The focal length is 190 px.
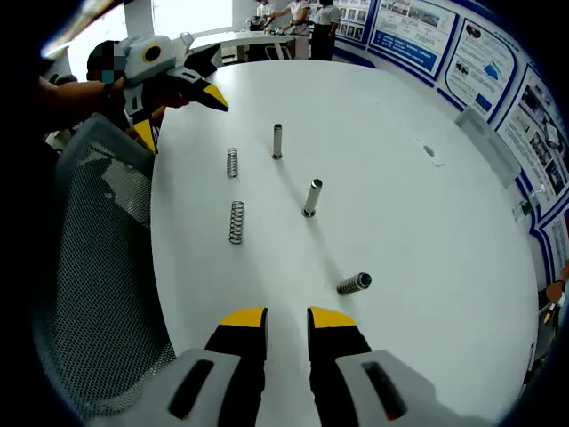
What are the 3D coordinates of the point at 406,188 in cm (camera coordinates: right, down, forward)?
(20.5, -5.5, 27.6)

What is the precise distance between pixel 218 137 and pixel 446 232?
1.442 ft

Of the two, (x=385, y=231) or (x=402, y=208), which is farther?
(x=402, y=208)

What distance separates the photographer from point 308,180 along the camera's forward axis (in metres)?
0.262

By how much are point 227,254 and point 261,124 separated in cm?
25.3

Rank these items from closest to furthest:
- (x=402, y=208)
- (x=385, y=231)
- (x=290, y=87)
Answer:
1. (x=385, y=231)
2. (x=402, y=208)
3. (x=290, y=87)

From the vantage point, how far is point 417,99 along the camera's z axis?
575 mm

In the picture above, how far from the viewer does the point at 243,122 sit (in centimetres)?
32.4

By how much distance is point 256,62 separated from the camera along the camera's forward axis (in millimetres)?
563

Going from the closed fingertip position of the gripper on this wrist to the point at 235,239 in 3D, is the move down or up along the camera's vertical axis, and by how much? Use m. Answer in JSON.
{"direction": "up", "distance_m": 0.039}

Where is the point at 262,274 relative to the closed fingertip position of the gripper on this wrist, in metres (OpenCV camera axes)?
(-0.031, -0.003, 0.070)

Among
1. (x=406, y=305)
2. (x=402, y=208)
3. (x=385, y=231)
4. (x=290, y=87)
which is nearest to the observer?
(x=406, y=305)

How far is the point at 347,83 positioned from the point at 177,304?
2.392ft

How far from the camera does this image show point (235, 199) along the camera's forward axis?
23.9 cm

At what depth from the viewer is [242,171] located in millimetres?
262

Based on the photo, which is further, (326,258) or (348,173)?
(348,173)

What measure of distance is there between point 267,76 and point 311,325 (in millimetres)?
646

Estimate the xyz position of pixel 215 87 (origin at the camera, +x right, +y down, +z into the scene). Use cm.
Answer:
(-9.3, -17.0, 18.4)

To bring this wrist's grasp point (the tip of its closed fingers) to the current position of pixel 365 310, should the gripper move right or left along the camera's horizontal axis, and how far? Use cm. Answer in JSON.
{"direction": "right", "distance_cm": 8.4}

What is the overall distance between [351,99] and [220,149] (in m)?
0.389

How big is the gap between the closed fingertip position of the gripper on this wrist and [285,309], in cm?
6.3

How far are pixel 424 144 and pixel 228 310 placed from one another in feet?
1.770

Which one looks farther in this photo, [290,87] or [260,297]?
[290,87]

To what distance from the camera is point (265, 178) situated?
258 millimetres

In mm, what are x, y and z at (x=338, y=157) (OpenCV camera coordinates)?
(83, -102, 290)

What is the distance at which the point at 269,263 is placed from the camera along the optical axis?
202 millimetres

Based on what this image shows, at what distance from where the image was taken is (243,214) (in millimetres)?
229
